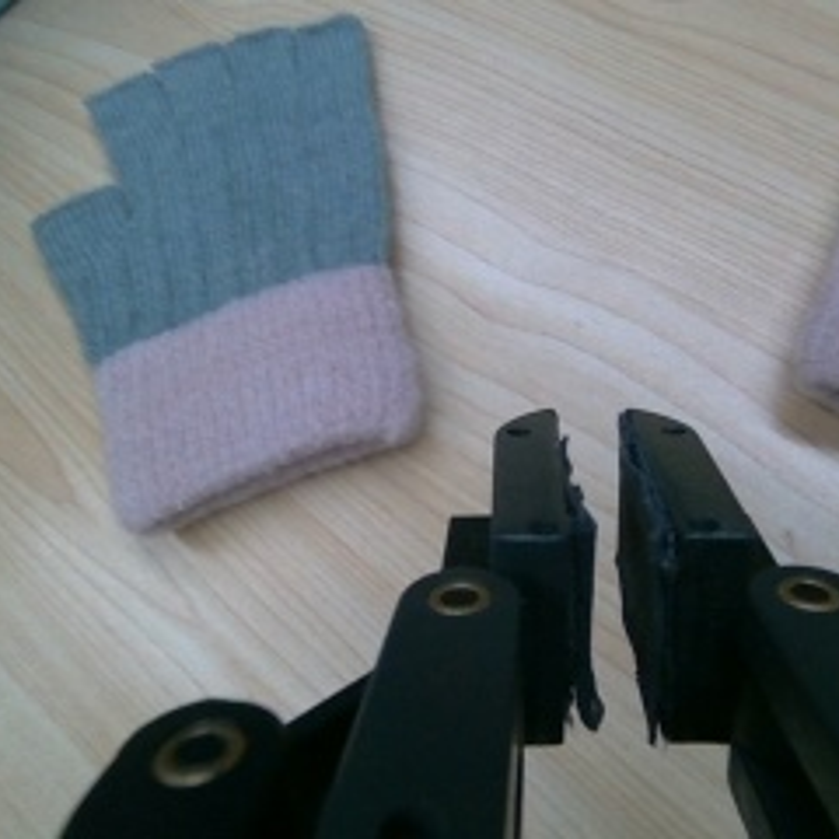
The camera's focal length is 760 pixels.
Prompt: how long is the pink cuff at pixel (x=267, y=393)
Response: End to end, the pink cuff at pixel (x=267, y=393) spans about 8 centimetres.

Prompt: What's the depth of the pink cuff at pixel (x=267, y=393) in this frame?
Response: Measured from the camera, the pink cuff at pixel (x=267, y=393) is 19 centimetres away.

